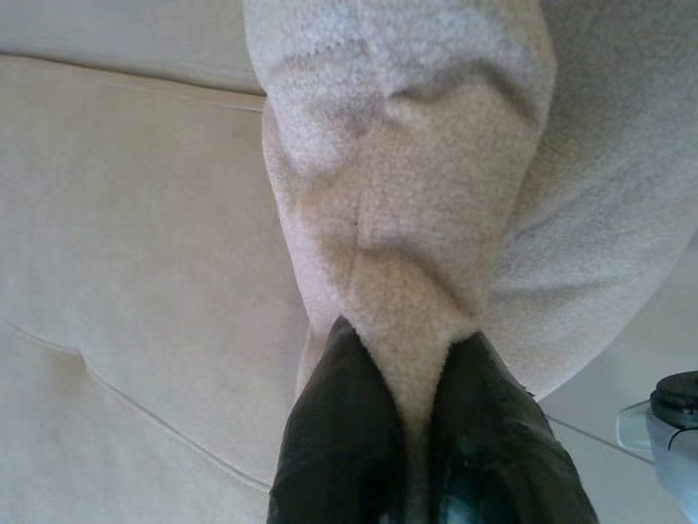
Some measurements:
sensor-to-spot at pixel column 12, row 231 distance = 43.0 cm.
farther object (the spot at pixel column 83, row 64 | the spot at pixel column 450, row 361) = The spot at pixel column 83, row 64.
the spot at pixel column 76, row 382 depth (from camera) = 39.2 cm.
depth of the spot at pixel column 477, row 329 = 6.8 cm.
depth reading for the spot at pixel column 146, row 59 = 33.0 cm.
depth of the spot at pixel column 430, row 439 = 6.3 cm.
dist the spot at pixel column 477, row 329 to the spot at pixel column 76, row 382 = 42.9 cm.
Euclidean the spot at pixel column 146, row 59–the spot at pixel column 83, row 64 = 8.3 cm.
